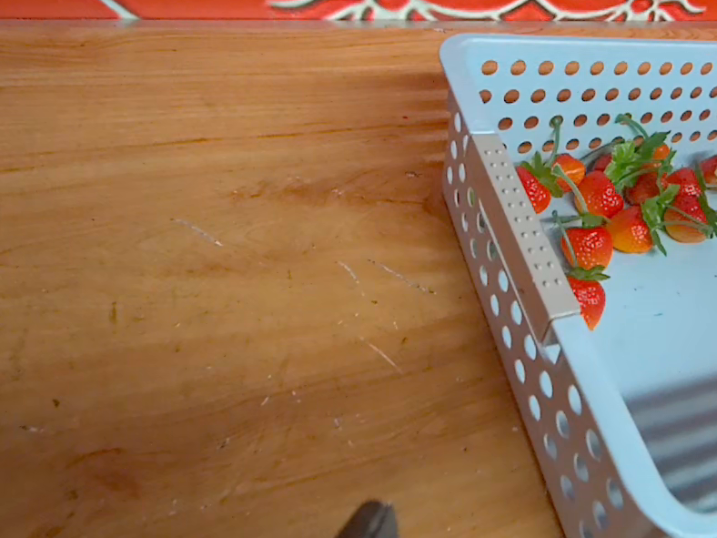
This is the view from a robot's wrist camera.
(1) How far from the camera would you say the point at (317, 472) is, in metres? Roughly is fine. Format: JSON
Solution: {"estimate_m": 0.24}
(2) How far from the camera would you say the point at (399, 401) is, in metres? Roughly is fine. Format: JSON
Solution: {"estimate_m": 0.25}
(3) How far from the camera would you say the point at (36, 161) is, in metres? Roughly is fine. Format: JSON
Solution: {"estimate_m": 0.32}
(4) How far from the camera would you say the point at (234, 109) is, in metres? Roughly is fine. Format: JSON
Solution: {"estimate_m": 0.35}
